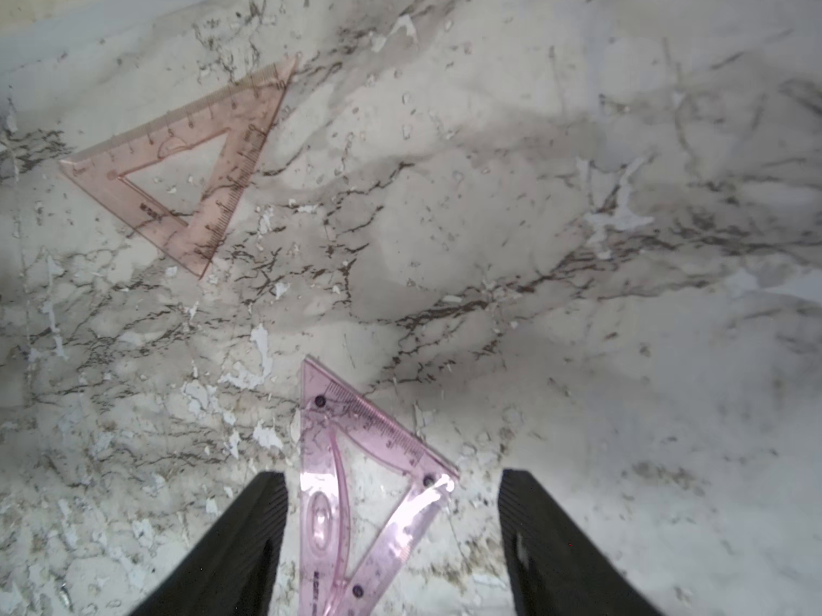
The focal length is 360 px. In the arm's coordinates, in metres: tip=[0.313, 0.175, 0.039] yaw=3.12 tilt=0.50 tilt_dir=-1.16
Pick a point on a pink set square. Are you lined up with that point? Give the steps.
Pink set square: pixel (319, 506)
Where the gripper would land: (406, 441)
Error right in the image ≈ -0.033 m
Error up in the image ≈ -0.028 m
Image right, in the arm's axes = (cos(yaw), sin(yaw)) = (cos(3.12), sin(3.12)) = (-1.000, 0.022)
Image up, in the arm's axes = (-sin(yaw), cos(yaw)) = (-0.022, -1.000)
Move = error right × image right + error up × image up = -0.033 × (-1.000, 0.022) + (-0.028) × (-0.022, -1.000) = (0.034, 0.027) m
Target = tip + move = (0.313, 0.175) + (0.034, 0.027) = (0.347, 0.202) m
Distance to move = √(0.034² + 0.027²) = 0.043 m
Lined up (within 0.02 m)? 0.043 ≥ 0.02, so no
